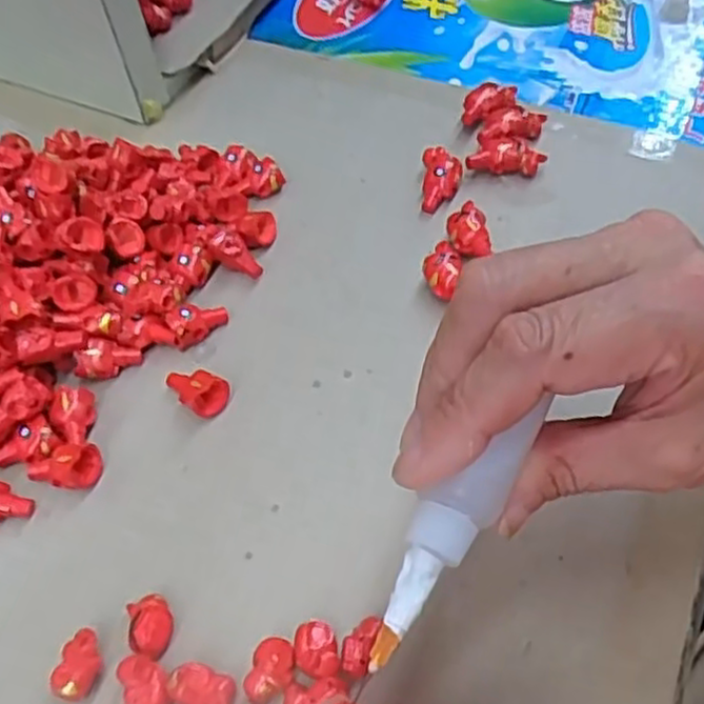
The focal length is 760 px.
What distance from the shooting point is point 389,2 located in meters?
0.47

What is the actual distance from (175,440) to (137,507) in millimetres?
30

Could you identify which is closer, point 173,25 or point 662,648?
point 662,648

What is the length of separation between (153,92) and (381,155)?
0.416ft

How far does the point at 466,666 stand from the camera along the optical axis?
242 millimetres

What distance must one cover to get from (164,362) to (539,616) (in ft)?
0.60

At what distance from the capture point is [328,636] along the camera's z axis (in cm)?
25.1

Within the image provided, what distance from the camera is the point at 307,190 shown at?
38.6 centimetres

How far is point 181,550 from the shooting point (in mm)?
278

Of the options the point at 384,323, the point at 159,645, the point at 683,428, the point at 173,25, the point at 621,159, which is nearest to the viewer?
the point at 683,428

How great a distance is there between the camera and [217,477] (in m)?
0.30

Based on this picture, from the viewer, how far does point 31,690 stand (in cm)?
25.6

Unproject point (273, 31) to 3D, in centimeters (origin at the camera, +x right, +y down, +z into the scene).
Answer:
(-4.6, -18.9, 47.1)

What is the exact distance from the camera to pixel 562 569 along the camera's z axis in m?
0.26

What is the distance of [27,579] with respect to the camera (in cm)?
27.8

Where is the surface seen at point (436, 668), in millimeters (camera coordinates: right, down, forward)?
(27, 103, 240)

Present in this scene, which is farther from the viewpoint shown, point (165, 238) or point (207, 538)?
point (165, 238)

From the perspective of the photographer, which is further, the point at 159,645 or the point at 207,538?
the point at 207,538

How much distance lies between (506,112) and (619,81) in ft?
0.26

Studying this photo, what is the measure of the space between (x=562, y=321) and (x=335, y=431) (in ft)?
0.47

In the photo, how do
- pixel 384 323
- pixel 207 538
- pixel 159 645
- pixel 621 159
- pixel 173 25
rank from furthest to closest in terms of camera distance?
pixel 173 25, pixel 621 159, pixel 384 323, pixel 207 538, pixel 159 645

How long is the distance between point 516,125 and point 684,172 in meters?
0.09

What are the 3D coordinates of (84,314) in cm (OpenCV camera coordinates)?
(-10.8, -1.5, 32.3)
